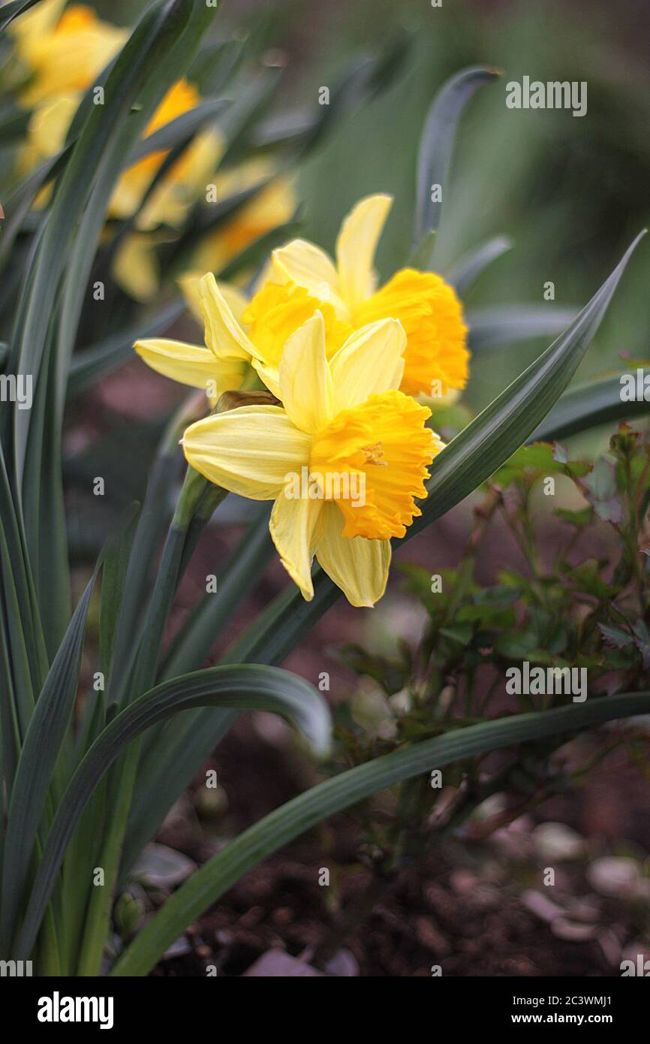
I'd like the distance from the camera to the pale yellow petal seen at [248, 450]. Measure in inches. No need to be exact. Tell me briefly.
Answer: Along the camera's viewing axis, the pale yellow petal seen at [248, 450] is 16in out.
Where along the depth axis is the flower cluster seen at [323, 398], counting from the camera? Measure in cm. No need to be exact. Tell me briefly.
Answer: The distance between the lens and the flower cluster seen at [323, 398] is 40cm.
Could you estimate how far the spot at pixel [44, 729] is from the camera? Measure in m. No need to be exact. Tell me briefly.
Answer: The depth of the spot at pixel [44, 729] is 0.40m.
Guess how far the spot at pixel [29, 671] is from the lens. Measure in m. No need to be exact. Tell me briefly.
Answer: Seen from the camera, the spot at pixel [29, 671] lies at a depth of 0.43m.
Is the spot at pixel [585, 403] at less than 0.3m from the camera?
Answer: nope
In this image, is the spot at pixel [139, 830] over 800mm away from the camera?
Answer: nope
